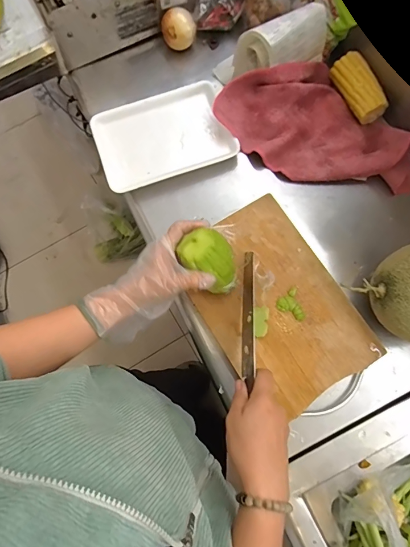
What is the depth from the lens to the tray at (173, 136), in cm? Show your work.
Edges: (106, 181), (237, 139)
Physical size parallel to the image plane ~ 23.3 cm
Size in pixels = sqrt((237 - 106)**2 + (181 - 139)**2) = 138 px
Focal length ~ 350 px
Distance from the camera = focal length * physical size / size in pixels = 350 * 23.3 / 138 = 59.1 cm
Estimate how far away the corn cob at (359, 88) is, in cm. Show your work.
Edges: (340, 58), (379, 117)
Physical size parallel to the image plane ~ 11.7 cm
Size in pixels = sqrt((379 - 340)**2 + (117 - 58)**2) = 71 px
Distance from the camera = focal length * physical size / size in pixels = 350 * 11.7 / 71 = 57.7 cm
